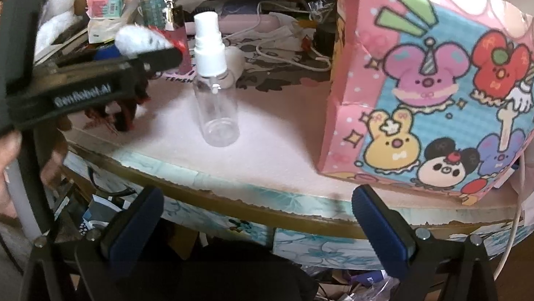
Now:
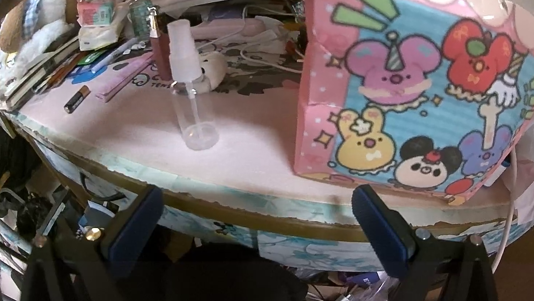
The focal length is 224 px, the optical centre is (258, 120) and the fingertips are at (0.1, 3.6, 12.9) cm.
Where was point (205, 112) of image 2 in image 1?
[226, 108]
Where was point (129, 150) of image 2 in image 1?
[145, 145]
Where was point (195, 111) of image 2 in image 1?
[217, 106]
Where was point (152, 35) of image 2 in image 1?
[168, 28]
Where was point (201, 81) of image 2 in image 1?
[225, 76]
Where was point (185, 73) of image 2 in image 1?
[210, 68]
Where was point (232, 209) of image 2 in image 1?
[256, 207]
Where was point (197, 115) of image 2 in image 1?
[219, 111]
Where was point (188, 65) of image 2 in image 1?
[213, 60]
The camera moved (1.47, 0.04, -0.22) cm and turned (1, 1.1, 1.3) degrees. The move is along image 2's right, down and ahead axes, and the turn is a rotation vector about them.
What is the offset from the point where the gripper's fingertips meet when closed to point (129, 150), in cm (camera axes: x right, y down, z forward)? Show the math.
In image 1: (145, 145)
Lens distortion: too large to triangulate
Depth ≈ 17.6 cm
Right of the camera ≈ -11.6 cm
Down from the camera ≈ 2.7 cm
Offset = (right, down, depth) - fingertips = (-11.6, 2.7, 17.6) - (0.1, 3.6, 12.9) = (-11.7, -0.9, 4.7) cm
Between the fingers? no
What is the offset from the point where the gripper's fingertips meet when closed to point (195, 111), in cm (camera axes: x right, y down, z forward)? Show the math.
In image 1: (217, 106)
Lens distortion: too large to triangulate
Depth ≈ 15.4 cm
Right of the camera = (x - centre x) * depth / focal length = (195 - 258) * 15.4 / 224 = -4.3 cm
Down from the camera = (y - centre y) * depth / focal length = (111 - 120) * 15.4 / 224 = -0.6 cm
Offset = (right, down, depth) - fingertips = (-4.3, -0.6, 15.4) - (0.1, 3.6, 12.9) = (-4.4, -4.2, 2.5) cm
Between the fingers? no
